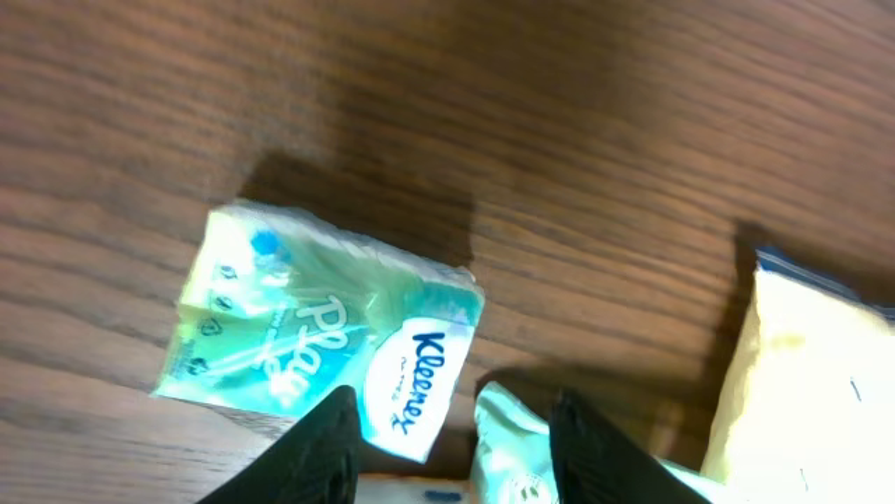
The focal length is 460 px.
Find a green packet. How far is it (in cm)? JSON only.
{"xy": [318, 310], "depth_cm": 10.5}
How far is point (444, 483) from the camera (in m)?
0.151
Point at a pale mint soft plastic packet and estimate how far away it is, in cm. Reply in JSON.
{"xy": [513, 480], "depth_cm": 14.0}
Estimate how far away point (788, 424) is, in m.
0.139
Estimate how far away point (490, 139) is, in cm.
13.9
